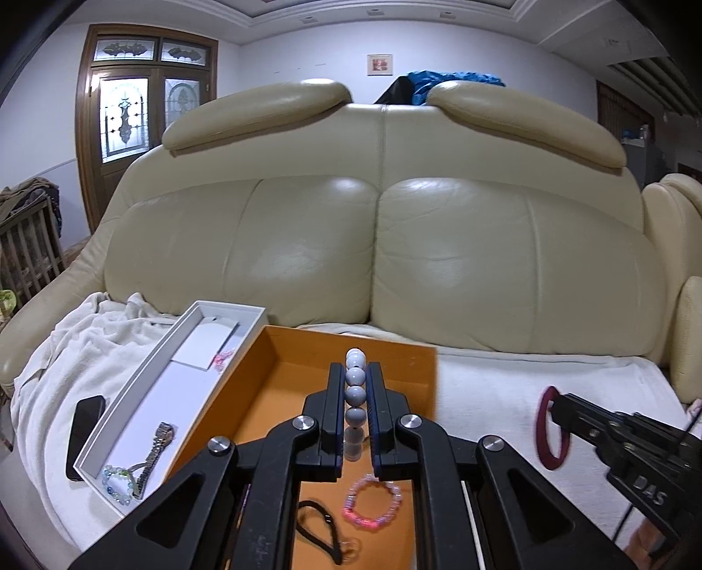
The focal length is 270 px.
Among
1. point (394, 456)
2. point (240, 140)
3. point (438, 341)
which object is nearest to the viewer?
point (394, 456)

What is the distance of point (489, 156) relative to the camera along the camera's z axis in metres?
0.408

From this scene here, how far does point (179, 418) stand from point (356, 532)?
23.3 cm

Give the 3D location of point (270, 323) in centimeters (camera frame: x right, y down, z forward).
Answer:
(-12.5, 3.5, 40.7)

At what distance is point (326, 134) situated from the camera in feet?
1.558

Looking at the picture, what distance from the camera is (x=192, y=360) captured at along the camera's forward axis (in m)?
0.328

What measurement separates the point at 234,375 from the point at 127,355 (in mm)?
267

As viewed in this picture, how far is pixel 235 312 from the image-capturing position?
0.390 metres

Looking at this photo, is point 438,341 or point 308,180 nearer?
point 438,341

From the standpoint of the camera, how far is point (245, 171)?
0.504 meters

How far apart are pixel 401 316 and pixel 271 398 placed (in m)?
0.215

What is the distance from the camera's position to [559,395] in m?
0.120

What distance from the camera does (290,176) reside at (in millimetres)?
486

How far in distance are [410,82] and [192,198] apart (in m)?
0.711

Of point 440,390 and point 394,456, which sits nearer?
point 394,456

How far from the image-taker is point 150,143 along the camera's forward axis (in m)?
1.987

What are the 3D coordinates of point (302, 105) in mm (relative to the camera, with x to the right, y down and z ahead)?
(-101, -407, 446)

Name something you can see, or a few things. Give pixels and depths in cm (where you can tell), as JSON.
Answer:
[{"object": "black phone", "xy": [84, 434]}, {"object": "white bead bracelet", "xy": [356, 395]}, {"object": "white box", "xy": [132, 395], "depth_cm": 24.7}, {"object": "metal watch", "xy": [156, 447], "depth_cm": 20.8}, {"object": "black cord", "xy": [320, 526]}, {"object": "pale green bead bracelet", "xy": [117, 482]}]
